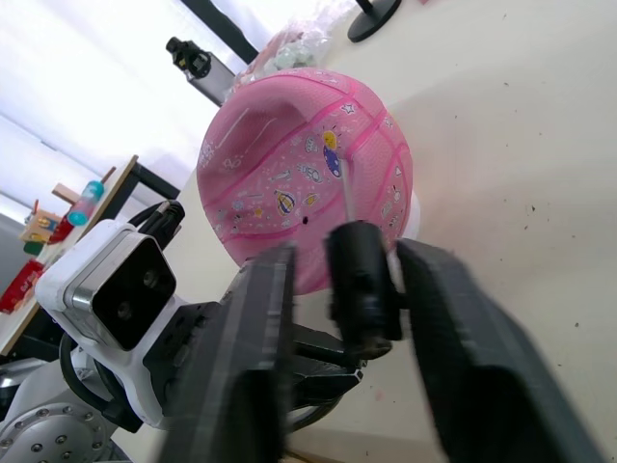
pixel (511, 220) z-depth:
23.4 cm
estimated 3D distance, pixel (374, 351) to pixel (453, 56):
37.3 cm
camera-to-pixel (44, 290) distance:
15.7 cm
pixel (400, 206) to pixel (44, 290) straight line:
19.6 cm
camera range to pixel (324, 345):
15.3 cm
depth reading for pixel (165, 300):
18.5 cm
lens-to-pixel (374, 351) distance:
9.5 cm
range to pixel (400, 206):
24.3 cm
